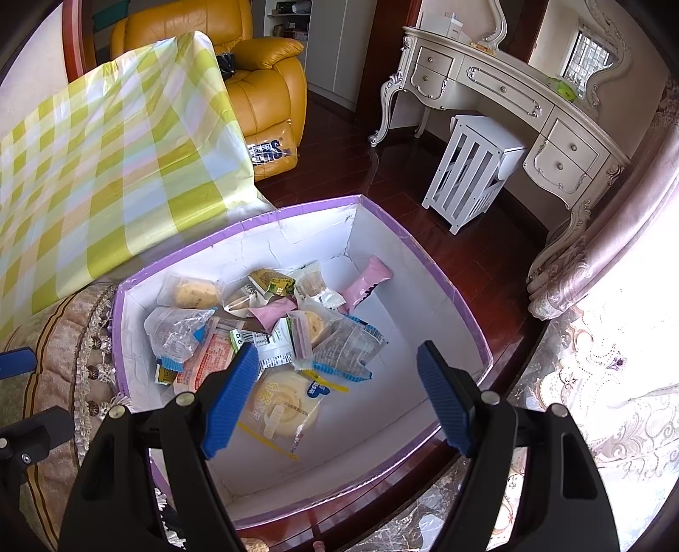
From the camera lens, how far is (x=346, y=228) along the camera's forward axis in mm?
339

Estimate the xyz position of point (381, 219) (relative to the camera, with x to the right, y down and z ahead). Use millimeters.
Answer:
(50, -70, 294)

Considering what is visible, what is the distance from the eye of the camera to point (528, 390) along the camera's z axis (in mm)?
653

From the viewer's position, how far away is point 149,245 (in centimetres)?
21.2

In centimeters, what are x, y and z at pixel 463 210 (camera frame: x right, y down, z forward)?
(54.1, -30.1, 101.6)

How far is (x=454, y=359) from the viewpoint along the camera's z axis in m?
0.26

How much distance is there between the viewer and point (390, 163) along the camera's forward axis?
1376 mm

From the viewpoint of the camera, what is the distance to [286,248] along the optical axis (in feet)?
1.05

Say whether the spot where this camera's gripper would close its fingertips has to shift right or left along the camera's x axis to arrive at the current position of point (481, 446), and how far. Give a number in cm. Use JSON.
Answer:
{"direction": "right", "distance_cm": 3.6}

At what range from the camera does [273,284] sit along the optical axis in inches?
11.65

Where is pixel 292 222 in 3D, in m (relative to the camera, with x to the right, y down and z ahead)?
(-0.052, -0.065, 0.288)

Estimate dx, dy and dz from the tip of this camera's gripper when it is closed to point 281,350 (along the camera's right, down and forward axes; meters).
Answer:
(-0.058, 0.035, 0.126)

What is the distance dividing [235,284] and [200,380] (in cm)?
13.9

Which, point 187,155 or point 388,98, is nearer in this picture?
point 187,155

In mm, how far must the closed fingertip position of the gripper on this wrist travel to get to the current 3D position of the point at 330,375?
171

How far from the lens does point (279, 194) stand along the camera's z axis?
1.11 metres

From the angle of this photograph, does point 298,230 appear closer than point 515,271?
Yes

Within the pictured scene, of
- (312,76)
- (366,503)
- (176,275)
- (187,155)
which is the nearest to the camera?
(176,275)

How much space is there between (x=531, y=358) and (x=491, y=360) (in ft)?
2.55

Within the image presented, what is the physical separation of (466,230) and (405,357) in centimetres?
105.9

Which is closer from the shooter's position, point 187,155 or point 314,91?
point 187,155

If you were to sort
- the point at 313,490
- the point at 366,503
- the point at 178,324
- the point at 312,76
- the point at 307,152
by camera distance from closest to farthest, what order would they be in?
the point at 313,490 < the point at 178,324 < the point at 366,503 < the point at 307,152 < the point at 312,76

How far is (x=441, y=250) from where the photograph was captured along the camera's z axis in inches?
41.96

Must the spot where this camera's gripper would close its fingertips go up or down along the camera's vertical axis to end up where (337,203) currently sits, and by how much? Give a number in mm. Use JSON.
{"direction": "up", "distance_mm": 124}

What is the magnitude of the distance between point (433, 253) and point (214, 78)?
0.99 meters

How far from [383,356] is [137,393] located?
282 millimetres

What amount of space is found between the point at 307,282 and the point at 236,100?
881 mm
